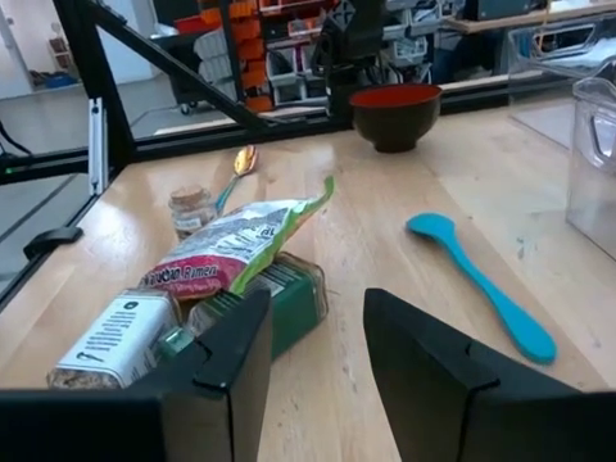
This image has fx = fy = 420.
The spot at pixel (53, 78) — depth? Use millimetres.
About 4672 mm.

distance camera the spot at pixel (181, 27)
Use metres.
About 3.363 m.

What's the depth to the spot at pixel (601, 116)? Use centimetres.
About 28.6 cm.

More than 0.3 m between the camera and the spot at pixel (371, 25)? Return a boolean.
True

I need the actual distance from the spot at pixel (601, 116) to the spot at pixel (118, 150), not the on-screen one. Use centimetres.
About 59.6 cm.

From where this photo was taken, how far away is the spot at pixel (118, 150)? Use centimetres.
About 62.5 cm.

